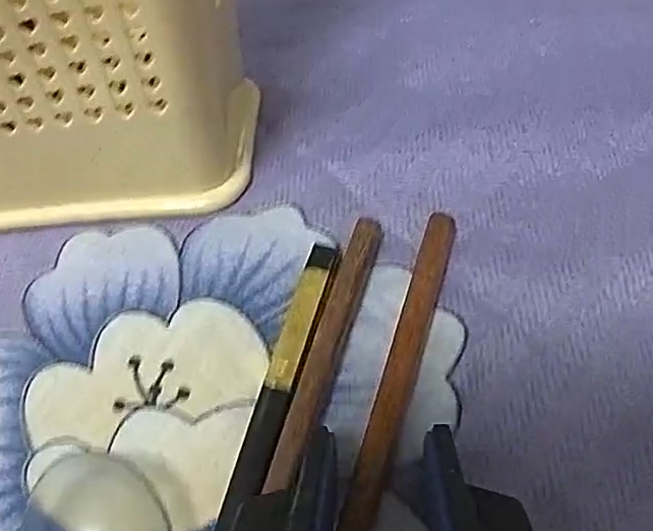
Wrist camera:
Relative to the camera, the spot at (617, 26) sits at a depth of 21.4 cm.
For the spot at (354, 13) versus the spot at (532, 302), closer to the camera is the spot at (532, 302).
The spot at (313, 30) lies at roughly 22.9 cm from the camera.
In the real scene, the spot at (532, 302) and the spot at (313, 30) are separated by 14.2 cm, point to point.
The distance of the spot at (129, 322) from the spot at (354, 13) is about 15.3 cm.
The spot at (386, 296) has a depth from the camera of 15.1 cm.
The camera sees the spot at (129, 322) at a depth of 15.3 cm.
